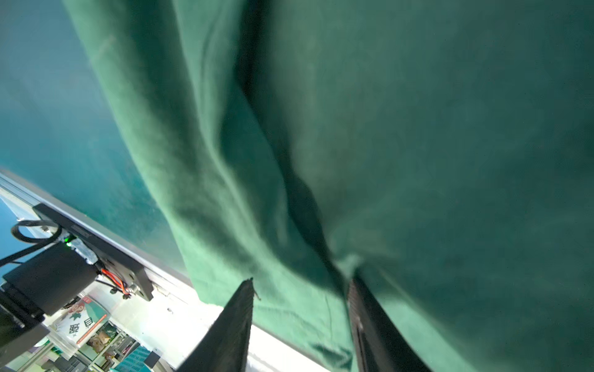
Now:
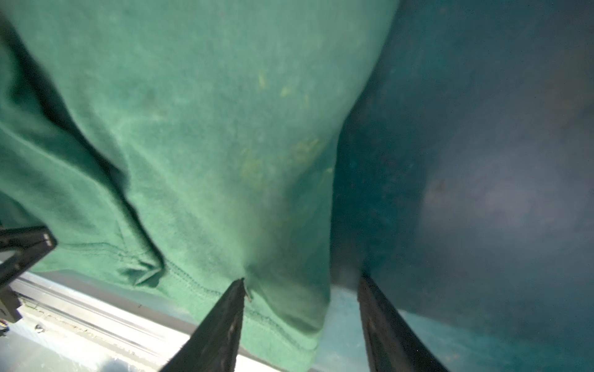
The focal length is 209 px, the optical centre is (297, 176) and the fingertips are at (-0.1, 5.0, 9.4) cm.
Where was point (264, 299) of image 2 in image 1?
out of view
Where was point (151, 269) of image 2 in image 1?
[348, 356]
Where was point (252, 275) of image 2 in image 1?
out of view
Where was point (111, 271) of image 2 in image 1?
[301, 340]
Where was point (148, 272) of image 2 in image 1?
[346, 358]
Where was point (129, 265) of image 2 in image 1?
[326, 344]
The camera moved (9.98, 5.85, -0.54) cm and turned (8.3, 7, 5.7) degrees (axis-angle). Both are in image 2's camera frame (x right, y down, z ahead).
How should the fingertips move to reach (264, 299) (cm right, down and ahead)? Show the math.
Same point in image 1: out of view, so can't triangulate
Estimated depth ≈ 9.5 cm
Right of the camera ≈ -1.5 cm
Down from the camera ≈ 5.3 cm
From the fingertips = (right, down, depth) − fingertips = (-1.5, 5.3, 9.5) − (-0.1, 5.0, 9.4) = (-1.4, 0.3, 0.1) cm
If I closed now, would that point be between the fingertips? yes
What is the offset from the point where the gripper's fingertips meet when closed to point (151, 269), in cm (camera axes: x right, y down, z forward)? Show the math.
Same point in image 1: (348, 356)
Lens distortion: small
Corrected for the turn = (348, 356) rotated by (-8.3, -7, -5.7) degrees = (348, 404)
Shift in x = 348 − 151 = 197 px
Pixels from centre = 348 − 297 = 51 px
Depth = (focal length × move right − pixels from centre × move ahead) ÷ shift = (209 × 9.98 − 51 × (-0.54)) ÷ 197 = (2085.82 − (-27.54)) ÷ 197 = 2113.36 ÷ 197 = 10.7 cm
Right of the camera ≈ -7.5 cm
Down from the camera ≈ 4.5 cm
From the fingertips = (right, down, depth) − fingertips = (-7.5, 4.5, 10.7) − (-0.1, 5.0, 9.4) = (-7.4, -0.5, 1.3) cm
If I closed now, would that point be between the fingertips? no
